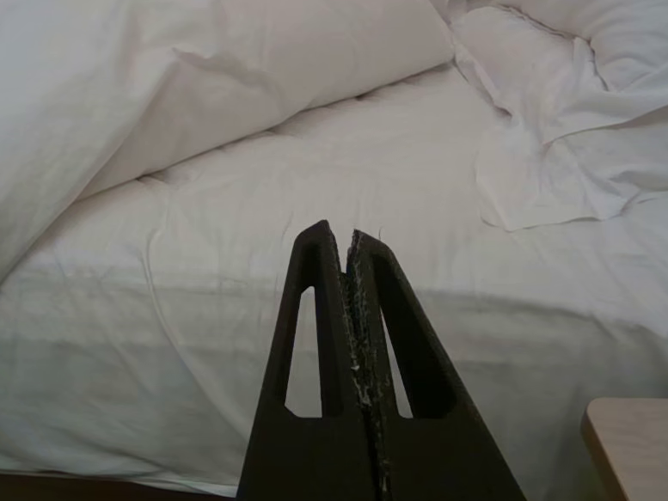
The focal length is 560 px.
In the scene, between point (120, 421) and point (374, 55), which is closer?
point (120, 421)

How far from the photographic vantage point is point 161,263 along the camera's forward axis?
450 millimetres

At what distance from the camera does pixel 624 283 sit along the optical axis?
1.455 feet

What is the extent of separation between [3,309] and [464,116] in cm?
54.6

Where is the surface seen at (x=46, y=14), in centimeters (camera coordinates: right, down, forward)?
(-27.6, -22.7, 52.4)

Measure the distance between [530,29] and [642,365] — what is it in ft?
1.720

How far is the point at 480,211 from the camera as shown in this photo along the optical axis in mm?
495

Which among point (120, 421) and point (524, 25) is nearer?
point (120, 421)

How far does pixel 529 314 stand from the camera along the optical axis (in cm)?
43.6

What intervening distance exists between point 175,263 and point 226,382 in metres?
0.108

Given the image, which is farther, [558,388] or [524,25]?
[524,25]

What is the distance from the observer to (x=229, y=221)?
48.3cm

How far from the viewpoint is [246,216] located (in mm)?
490

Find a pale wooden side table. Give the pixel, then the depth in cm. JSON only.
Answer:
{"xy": [664, 451], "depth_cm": 36.5}

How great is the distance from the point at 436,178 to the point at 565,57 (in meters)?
0.227

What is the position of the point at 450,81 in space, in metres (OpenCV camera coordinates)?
(0.172, -0.252, 0.849)

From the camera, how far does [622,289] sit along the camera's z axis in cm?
44.1

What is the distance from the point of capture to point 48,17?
0.519 metres
